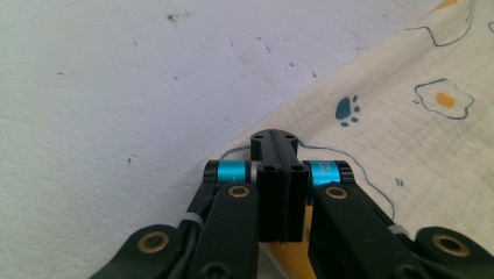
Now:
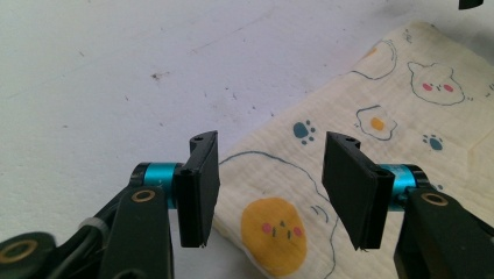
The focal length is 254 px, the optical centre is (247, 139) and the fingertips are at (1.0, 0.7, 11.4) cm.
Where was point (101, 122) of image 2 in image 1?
[104, 71]
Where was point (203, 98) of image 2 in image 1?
[229, 48]
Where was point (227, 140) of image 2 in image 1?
[259, 104]
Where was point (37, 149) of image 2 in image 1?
[26, 99]
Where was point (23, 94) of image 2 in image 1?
[11, 31]
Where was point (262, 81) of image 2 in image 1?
[304, 32]
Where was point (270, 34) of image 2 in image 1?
out of view
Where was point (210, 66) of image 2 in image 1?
[239, 9]
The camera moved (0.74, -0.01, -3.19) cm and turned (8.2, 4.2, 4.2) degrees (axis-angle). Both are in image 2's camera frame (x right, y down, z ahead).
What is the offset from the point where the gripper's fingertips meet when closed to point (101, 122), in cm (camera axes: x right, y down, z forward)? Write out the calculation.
In image 1: (104, 71)
Lens distortion: small
Corrected for the turn = (104, 71) rotated by (-8.2, -4.2, -4.2) degrees = (79, 118)
Shift in x = 79 - 101 = -22 px
Pixels from centre = 79 - 247 = -168 px
Depth = (focal length * move right - pixels from centre * move ahead) / shift = (254 * 0.74 - (-168) * (-3.19)) / (-22) = (187.96 - 535.92) / (-22) = -347.96 / (-22) = 15.8 cm
Right of the camera = (x - centre x) * depth / focal length = (101 - 247) * 15.8 / 254 = -9.1 cm
Down from the camera = (y - centre y) * depth / focal length = (122 - 139) * 15.8 / 254 = -1.1 cm
From the fingertips = (right, down, depth) - fingertips = (-9.1, -1.1, 15.8) - (1.0, 0.7, 11.4) = (-10.1, -1.8, 4.4) cm
Would the fingertips close on that exact spot? no
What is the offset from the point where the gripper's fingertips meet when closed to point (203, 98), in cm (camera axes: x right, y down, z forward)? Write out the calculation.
In image 1: (229, 48)
Lens distortion: small
Corrected for the turn = (229, 48) rotated by (-8.2, -4.2, -4.2) degrees = (206, 89)
Shift in y = 89 - 98 = -9 px, too small to triangulate
Estimated depth: about 17.8 cm
Right of the camera = (x - centre x) * depth / focal length = (203 - 247) * 17.8 / 254 = -3.1 cm
Down from the camera = (y - centre y) * depth / focal length = (98 - 139) * 17.8 / 254 = -2.9 cm
From the fingertips = (right, down, depth) - fingertips = (-3.1, -2.9, 17.8) - (1.0, 0.7, 11.4) = (-4.1, -3.6, 6.4) cm
Would the fingertips close on that exact spot? no
